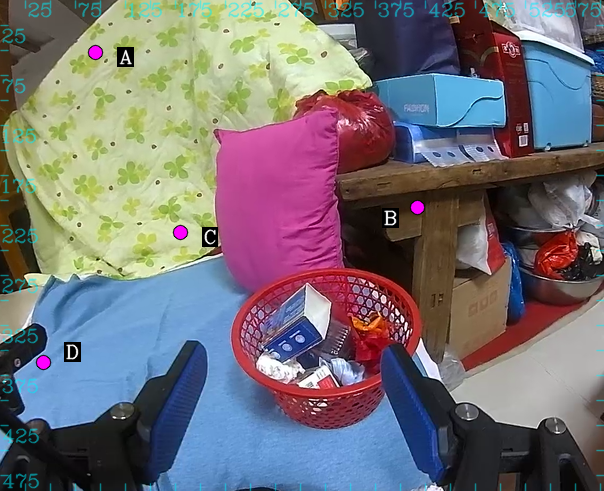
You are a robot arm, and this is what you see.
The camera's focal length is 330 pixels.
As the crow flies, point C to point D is 66.3cm.
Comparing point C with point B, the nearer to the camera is point B.
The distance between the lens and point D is 59.7cm.
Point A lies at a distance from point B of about 135.4cm.
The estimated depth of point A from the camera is 98.3cm.
